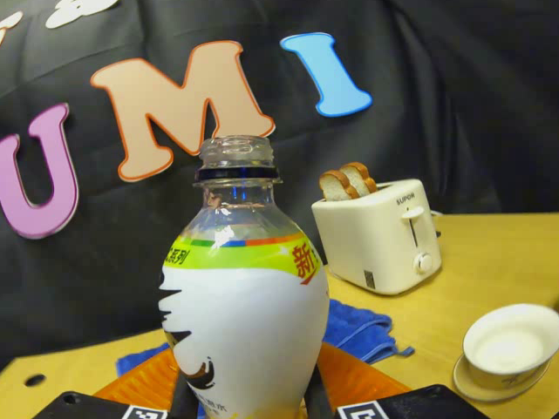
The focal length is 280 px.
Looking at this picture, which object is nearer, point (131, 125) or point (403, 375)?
point (403, 375)

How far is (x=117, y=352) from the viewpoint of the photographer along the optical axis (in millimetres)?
392

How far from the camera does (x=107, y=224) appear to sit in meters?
0.509

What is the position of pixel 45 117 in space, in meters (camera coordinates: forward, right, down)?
(0.446, -0.533, -0.252)

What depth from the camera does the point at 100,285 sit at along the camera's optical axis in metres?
0.501

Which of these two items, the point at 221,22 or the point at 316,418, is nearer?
the point at 316,418

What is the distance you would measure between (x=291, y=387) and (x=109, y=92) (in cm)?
65.8

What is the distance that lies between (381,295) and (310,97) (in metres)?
0.543

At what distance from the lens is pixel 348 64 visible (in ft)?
2.230

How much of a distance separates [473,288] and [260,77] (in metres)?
0.661

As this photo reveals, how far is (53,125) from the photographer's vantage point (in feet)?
1.488

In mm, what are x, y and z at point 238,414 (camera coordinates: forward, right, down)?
(78, -13, 88)

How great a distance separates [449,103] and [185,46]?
862 mm

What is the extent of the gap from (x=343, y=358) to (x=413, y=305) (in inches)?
11.77

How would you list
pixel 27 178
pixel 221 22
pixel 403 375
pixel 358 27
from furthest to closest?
pixel 358 27 > pixel 221 22 > pixel 27 178 > pixel 403 375

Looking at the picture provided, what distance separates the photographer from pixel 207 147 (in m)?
0.093

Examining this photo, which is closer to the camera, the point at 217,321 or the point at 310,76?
the point at 217,321

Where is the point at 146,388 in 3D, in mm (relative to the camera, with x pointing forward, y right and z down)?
(75, -47, 76)

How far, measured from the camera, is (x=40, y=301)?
43.9cm

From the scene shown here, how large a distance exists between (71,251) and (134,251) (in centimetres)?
15.2

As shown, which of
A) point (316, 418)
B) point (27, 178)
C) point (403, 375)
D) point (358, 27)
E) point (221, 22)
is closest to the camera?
point (316, 418)

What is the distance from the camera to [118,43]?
1.599 ft

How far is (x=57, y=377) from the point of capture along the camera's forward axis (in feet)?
0.936
